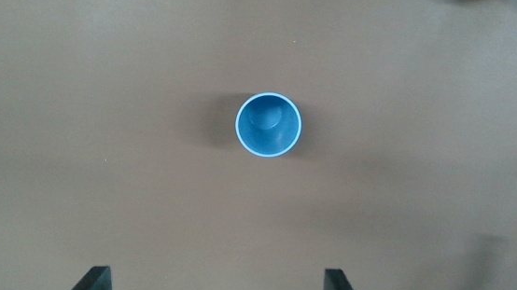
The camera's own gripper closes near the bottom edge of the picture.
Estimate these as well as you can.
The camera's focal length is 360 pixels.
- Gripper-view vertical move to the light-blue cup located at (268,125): up
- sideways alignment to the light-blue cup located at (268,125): right 4.9 cm
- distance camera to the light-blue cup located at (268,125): 53.8 cm
